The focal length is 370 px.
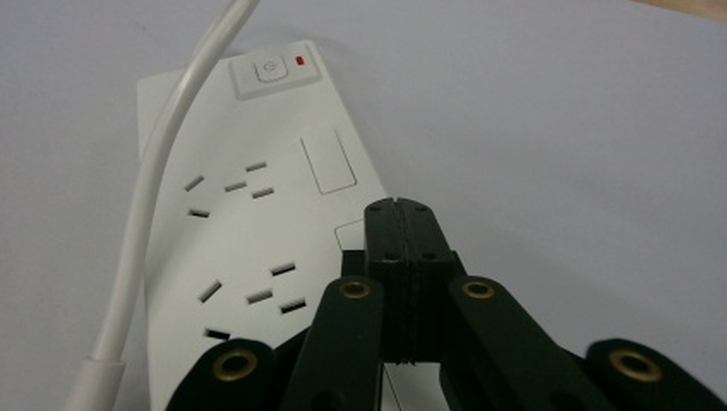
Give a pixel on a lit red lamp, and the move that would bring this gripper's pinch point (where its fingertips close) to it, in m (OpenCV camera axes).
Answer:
[299,59], offset (-0.038, -0.074, 0.058)

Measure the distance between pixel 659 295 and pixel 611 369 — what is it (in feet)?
0.363

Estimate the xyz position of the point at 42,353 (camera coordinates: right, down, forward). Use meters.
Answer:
(-0.112, 0.052, 0.129)

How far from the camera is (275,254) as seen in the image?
0.121 metres

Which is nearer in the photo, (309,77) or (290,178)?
(290,178)

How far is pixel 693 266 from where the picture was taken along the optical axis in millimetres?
143

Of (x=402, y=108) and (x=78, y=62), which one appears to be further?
(x=78, y=62)

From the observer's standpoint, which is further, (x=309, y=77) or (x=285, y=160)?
(x=309, y=77)

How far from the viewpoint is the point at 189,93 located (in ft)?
0.399

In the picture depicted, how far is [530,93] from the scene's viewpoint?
0.637 feet

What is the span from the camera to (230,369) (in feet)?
0.188

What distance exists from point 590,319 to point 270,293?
0.370 feet

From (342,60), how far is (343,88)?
0.90 inches

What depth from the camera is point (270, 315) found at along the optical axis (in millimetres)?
111

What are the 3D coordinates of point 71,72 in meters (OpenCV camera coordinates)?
(-0.165, -0.075, 0.209)

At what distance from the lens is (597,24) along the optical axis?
0.224 metres

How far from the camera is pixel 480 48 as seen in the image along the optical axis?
214mm

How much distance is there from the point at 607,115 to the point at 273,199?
0.552 feet
